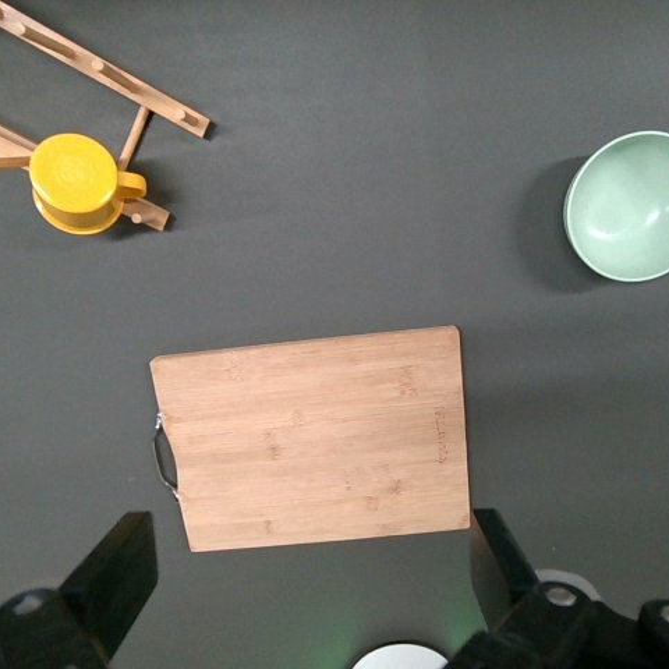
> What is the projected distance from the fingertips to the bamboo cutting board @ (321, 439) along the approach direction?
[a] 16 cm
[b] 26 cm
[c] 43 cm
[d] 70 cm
[c]
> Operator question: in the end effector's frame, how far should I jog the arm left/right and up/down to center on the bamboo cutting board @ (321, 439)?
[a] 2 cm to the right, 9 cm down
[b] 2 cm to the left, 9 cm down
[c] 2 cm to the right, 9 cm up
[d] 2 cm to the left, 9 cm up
[b]
